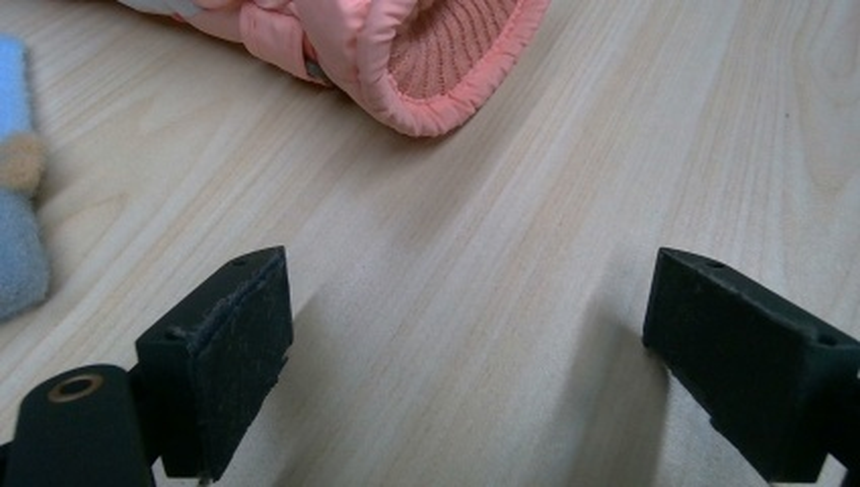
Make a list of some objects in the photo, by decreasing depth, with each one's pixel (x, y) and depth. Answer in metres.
pink fabric garment: [420, 67], 0.114 m
blue fuzzy cloth: [23, 262], 0.100 m

